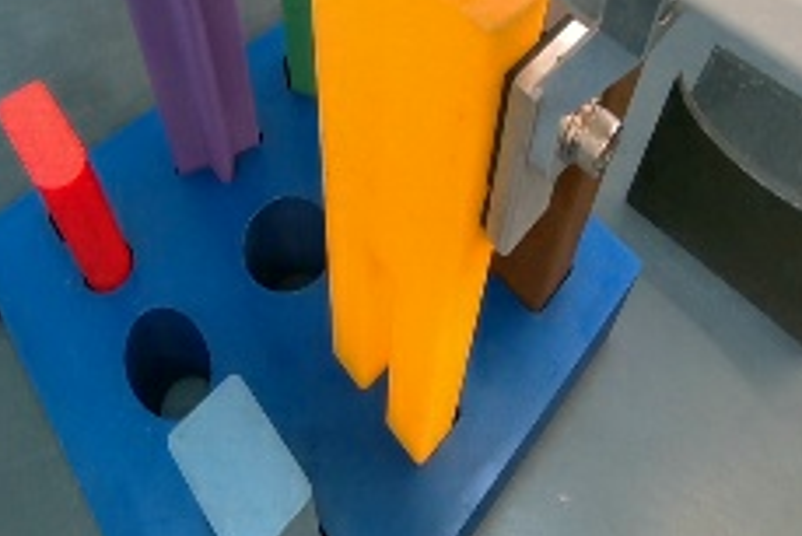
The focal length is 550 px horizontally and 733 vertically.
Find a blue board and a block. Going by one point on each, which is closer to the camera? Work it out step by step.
Blue board: pixel (390, 527), depth ~ 20.1 cm
Block: pixel (239, 471), depth ~ 15.8 cm
Depths: 15.8 < 20.1
Answer: block
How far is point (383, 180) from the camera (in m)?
0.146
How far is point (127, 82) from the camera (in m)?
0.323
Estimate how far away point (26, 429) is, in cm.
26.7
